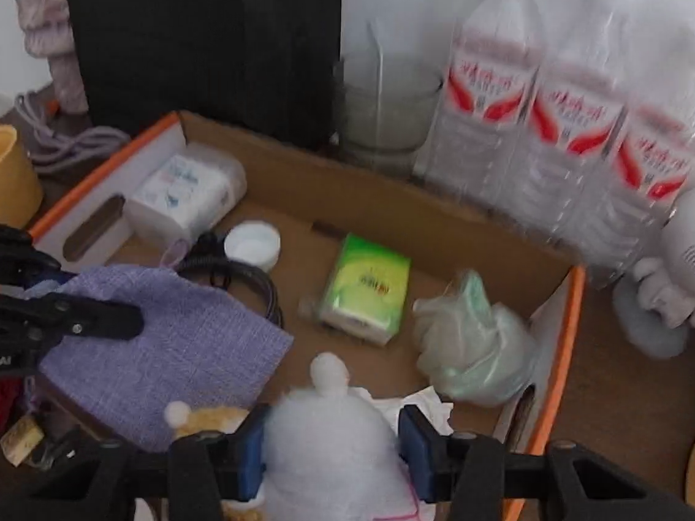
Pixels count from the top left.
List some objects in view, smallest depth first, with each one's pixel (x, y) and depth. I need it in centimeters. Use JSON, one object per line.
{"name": "tied plastic bag", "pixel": [474, 350], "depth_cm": 24.1}
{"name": "green yellow box", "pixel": [364, 297], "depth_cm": 29.3}
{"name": "white plastic container", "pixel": [188, 195], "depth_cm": 32.0}
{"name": "glass cup", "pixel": [384, 131], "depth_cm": 32.2}
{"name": "black coiled cable", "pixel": [221, 270], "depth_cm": 32.2}
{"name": "white round lid", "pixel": [256, 243], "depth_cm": 32.9}
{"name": "cardboard box", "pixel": [312, 201], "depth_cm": 33.5}

